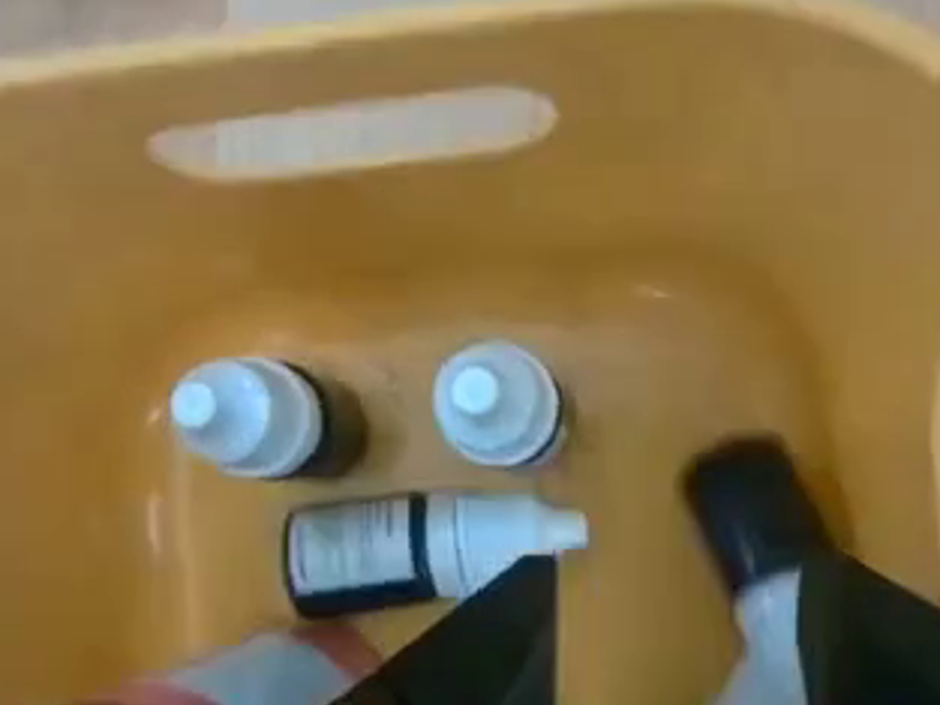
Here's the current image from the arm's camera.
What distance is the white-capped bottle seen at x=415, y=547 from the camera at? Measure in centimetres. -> about 14.7 cm
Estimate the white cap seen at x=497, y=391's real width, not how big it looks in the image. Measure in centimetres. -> about 1.8 cm
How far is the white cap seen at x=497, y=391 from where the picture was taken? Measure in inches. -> about 5.2 in
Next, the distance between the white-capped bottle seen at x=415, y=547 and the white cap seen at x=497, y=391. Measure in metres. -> about 0.031 m
